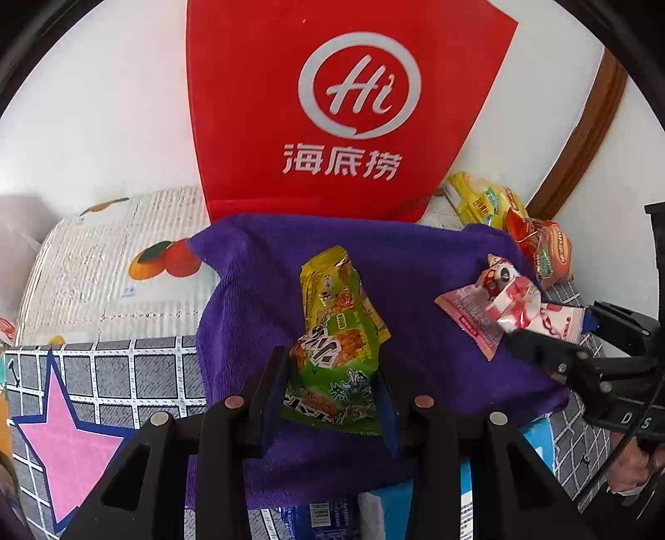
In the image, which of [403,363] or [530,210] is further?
[530,210]

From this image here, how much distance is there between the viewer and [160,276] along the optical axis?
0.200 metres

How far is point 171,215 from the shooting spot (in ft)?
0.794

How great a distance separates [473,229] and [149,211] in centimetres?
39.9

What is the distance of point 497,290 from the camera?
19.7 cm

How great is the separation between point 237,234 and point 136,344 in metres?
0.123

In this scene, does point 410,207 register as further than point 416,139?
Yes

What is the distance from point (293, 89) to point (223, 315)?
0.155 meters

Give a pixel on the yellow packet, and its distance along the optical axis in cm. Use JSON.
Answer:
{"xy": [326, 278], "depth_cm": 16.4}

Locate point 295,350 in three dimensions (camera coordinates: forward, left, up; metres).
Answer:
(0.118, 0.015, -0.029)

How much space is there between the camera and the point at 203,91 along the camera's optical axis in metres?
0.109

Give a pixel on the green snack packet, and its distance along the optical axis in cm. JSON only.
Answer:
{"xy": [337, 370], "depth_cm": 9.9}

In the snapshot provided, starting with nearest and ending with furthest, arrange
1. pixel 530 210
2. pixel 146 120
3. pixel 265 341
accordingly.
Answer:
pixel 265 341
pixel 146 120
pixel 530 210

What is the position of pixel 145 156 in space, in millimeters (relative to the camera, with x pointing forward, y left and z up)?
(218, 219, 159)

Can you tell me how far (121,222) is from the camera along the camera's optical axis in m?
0.223

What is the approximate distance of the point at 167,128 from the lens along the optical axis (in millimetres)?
202

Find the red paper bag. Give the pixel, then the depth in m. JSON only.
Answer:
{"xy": [349, 112], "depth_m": 0.145}

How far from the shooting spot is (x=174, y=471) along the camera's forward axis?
5.1 cm

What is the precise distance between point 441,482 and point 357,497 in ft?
0.381

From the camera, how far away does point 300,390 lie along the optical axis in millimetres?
111
